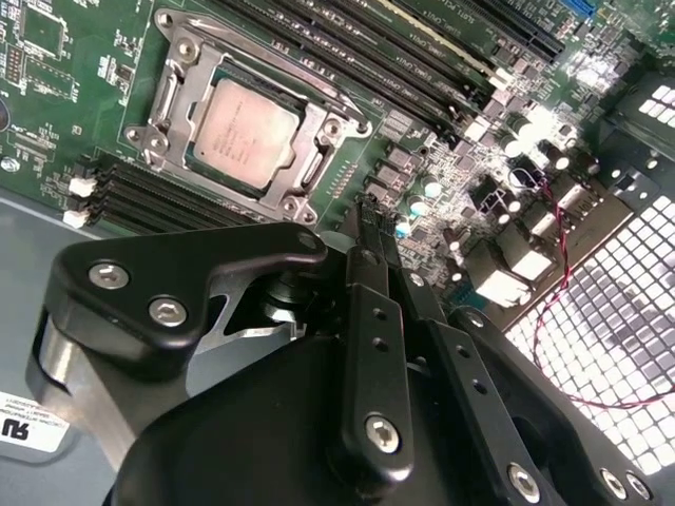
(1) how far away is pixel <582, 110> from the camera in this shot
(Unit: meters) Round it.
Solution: around 0.19 meters
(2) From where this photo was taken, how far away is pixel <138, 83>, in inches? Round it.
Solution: around 7 inches
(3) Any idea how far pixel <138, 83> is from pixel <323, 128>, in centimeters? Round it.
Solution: around 9 centimeters
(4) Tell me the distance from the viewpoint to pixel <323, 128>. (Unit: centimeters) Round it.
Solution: around 19 centimeters
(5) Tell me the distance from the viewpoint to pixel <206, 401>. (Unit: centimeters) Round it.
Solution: around 7 centimeters
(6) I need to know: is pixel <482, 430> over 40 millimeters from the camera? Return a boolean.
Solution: true
